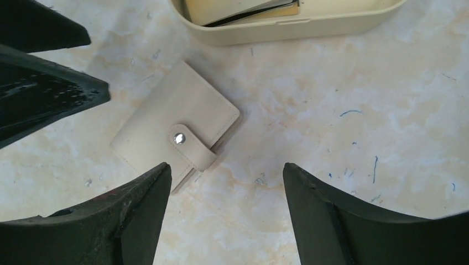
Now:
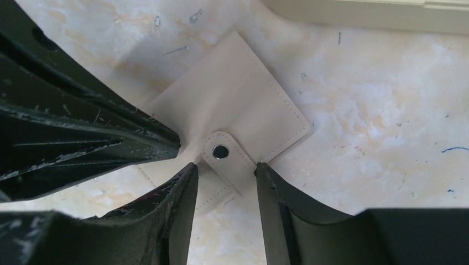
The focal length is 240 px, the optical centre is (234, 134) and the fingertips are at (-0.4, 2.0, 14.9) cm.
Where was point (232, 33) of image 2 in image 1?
[179, 61]
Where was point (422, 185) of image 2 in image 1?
[333, 142]
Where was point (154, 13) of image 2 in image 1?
[130, 57]
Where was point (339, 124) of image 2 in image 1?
[264, 109]
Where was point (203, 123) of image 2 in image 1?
[166, 120]
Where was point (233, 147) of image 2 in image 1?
[188, 134]
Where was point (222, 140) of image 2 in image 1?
[180, 130]
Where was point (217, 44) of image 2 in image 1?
[171, 69]
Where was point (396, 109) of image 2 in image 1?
[301, 91]
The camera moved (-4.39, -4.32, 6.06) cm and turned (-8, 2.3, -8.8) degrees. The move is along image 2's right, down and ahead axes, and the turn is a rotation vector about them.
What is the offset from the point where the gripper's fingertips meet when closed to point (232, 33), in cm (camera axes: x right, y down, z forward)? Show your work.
In image 1: (179, 61)
Lens distortion: small
Without the rotation = (179, 61) rotated by (8, -2.3, 8.8) degrees = (181, 13)
Disparity in x = 181 − 232 = -51 px
Pixels from centre = 181 − 234 = -53 px
Depth = (focal length × move right − pixels from centre × move ahead) ÷ disparity = (240 × (-4.39) − (-53) × 6.06) ÷ (-51) = (-1053.6 − (-321.18)) ÷ (-51) = -732.42 ÷ (-51) = 14.4 cm
Right of the camera = (x − centre x) × depth ÷ focal length = (232 − 234) × 14.4 ÷ 240 = -0.1 cm
Down from the camera = (y − centre y) × depth ÷ focal length = (33 − 134) × 14.4 ÷ 240 = -6.1 cm
Offset = (right, down, depth) − fingertips = (-0.1, -6.1, 14.4) − (-0.4, 2.0, 14.9) = (0.3, -8.1, -0.5) cm
Between the fingers? no
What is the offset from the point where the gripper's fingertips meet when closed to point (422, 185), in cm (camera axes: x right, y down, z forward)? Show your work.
In image 1: (333, 142)
Lens distortion: small
Without the rotation = (333, 142) rotated by (8, -2.3, 8.8) degrees = (322, 123)
Disparity in x = 322 − 422 = -100 px
Pixels from centre = 322 − 234 = 88 px
Depth = (focal length × move right − pixels from centre × move ahead) ÷ disparity = (240 × (-4.39) − 88 × 6.06) ÷ (-100) = (-1053.6 − 533.28) ÷ (-100) = -1586.88 ÷ (-100) = 15.9 cm
Right of the camera = (x − centre x) × depth ÷ focal length = (422 − 234) × 15.9 ÷ 240 = 12.5 cm
Down from the camera = (y − centre y) × depth ÷ focal length = (185 − 134) × 15.9 ÷ 240 = 3.4 cm
Offset = (right, down, depth) − fingertips = (12.5, 3.4, 15.9) − (-0.4, 2.0, 14.9) = (12.9, 1.4, 1.0) cm
Between the fingers? no
